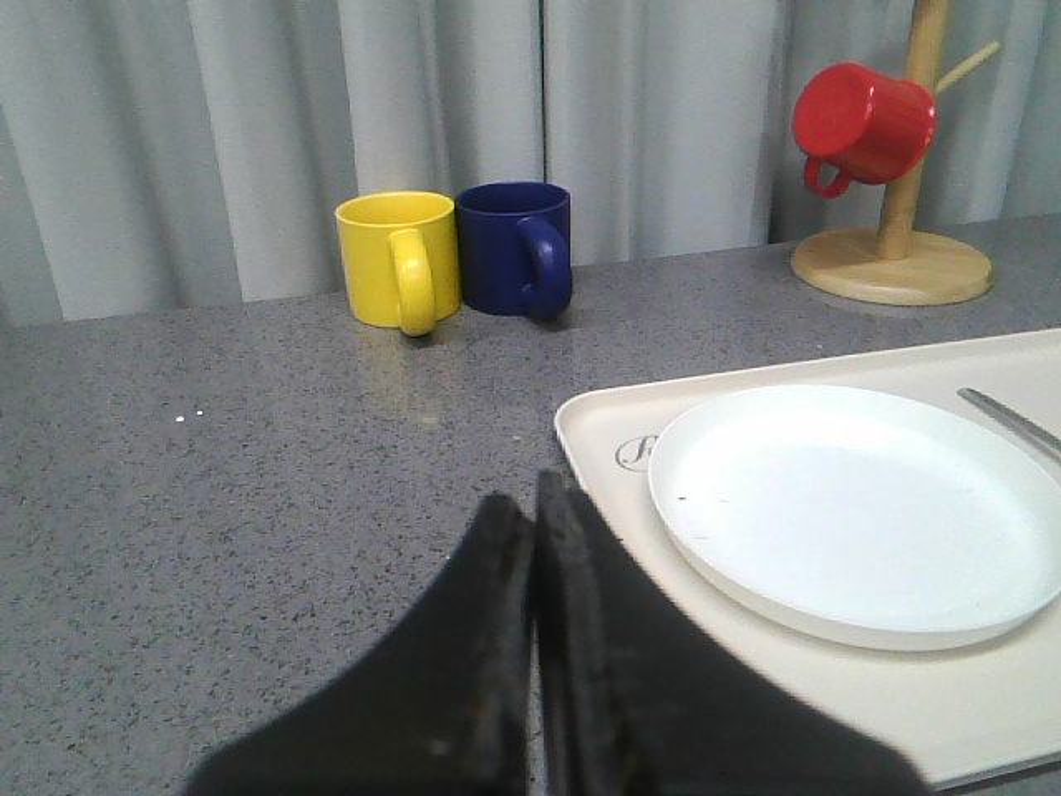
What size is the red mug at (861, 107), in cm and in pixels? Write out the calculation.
Physical size ≈ 8.5 cm
Endpoints: (852, 64), (878, 182)
Apparent size = √((878 − 852)² + (182 − 64)²) = 121 px
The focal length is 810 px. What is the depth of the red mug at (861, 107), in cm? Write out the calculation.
Distance = focal length × physical size / apparent size = 810 × 8.5 / 121 = 56.9 cm
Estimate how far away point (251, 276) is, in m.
0.662
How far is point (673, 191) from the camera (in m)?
0.703
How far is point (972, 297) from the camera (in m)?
0.609
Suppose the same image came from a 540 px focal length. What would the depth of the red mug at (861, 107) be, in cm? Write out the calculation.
Distance = focal length × physical size / apparent size = 540 × 8.5 / 121 = 37.9 cm
